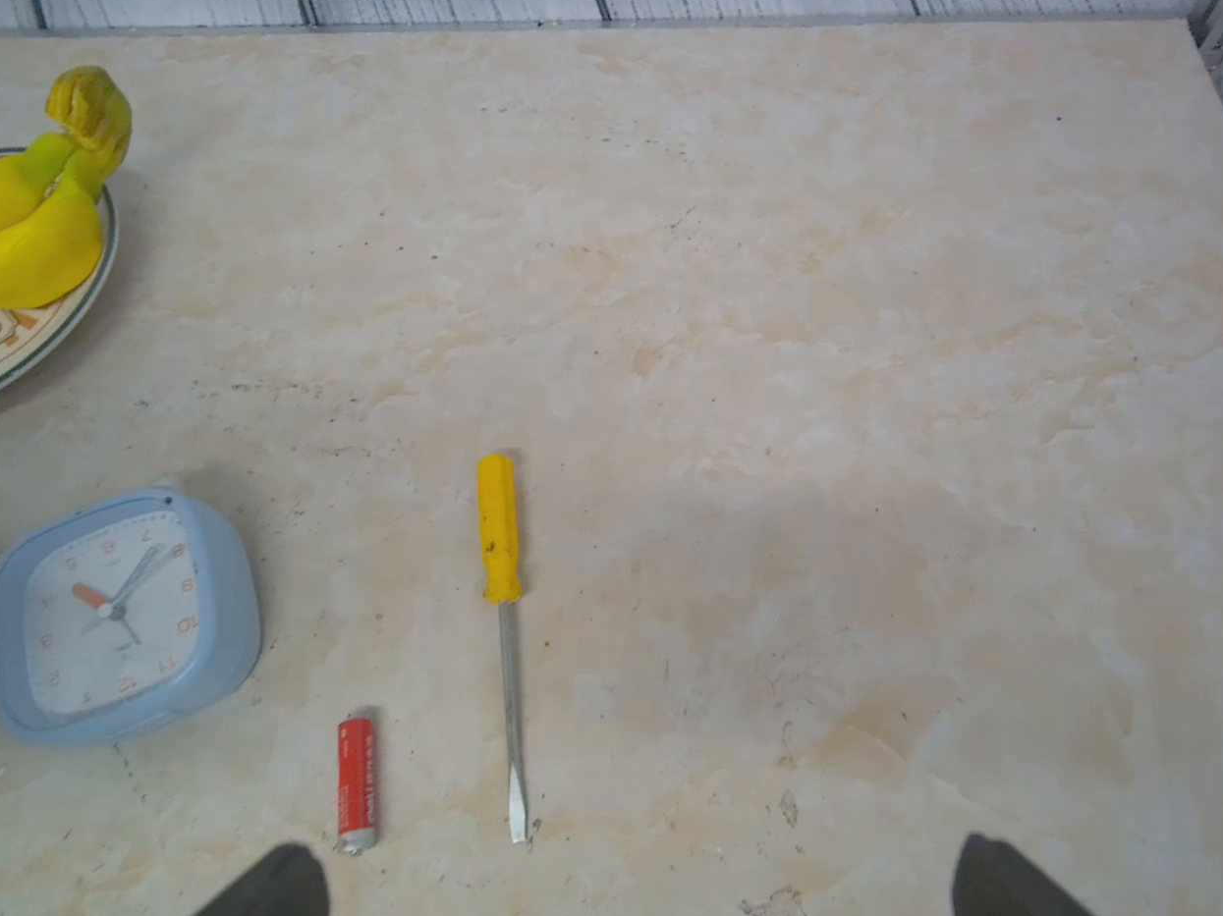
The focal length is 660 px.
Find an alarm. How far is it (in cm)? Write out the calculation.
Location: (122, 619)
Edges: (81, 510), (153, 728)
Size in the image = √((153 - 81)² + (728 - 510)²) = 230 px
True size ≈ 9.5 cm
Depth = focal length · true size / size in the image = 660 · 9.5 / 230 = 27.3 cm
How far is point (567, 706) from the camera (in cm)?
28.4
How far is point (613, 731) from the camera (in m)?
0.28
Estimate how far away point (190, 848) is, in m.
0.27
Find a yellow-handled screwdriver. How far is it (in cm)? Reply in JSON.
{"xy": [502, 531], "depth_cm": 30.1}
